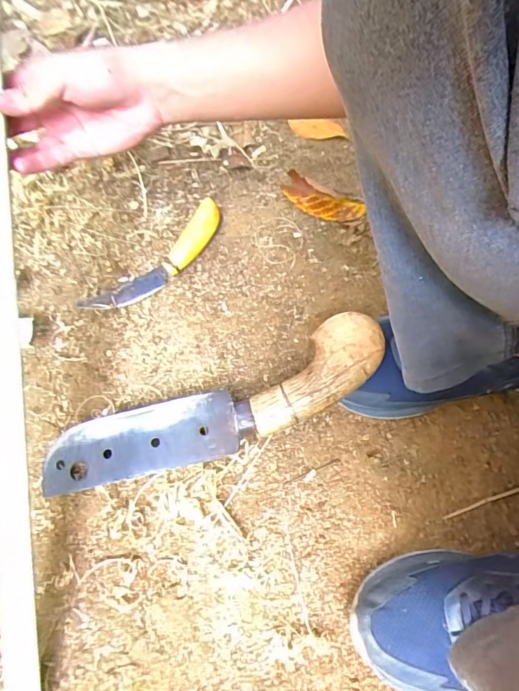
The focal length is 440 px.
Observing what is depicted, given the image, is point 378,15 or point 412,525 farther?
point 412,525

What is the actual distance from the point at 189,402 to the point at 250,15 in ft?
2.665

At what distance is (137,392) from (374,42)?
43.7cm

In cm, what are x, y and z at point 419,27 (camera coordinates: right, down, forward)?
(4.7, -9.3, 13.0)

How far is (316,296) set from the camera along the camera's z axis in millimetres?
565

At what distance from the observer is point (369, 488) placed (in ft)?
1.529

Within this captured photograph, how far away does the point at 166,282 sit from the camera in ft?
1.895

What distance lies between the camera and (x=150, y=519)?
456mm

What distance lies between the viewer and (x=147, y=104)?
14.49 inches

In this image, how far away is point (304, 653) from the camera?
1.342 feet

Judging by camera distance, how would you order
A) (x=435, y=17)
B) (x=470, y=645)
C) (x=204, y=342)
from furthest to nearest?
(x=204, y=342)
(x=470, y=645)
(x=435, y=17)

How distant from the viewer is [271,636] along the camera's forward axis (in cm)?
41.3

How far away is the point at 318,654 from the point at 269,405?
0.760ft

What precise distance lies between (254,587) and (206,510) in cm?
8.4

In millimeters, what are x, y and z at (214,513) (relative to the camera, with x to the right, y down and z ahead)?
(-45, 169, 447)

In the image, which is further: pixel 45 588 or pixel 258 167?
pixel 258 167

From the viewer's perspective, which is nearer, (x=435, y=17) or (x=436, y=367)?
(x=435, y=17)

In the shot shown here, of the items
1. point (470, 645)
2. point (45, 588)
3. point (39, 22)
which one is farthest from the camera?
point (39, 22)

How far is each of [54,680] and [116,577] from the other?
9.5 cm

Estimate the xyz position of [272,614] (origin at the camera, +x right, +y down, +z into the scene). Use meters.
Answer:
(0.012, 0.254, 0.419)

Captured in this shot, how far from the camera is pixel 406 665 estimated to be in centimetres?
36.7

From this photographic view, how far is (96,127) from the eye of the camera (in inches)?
14.94

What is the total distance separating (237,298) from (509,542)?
0.399 m
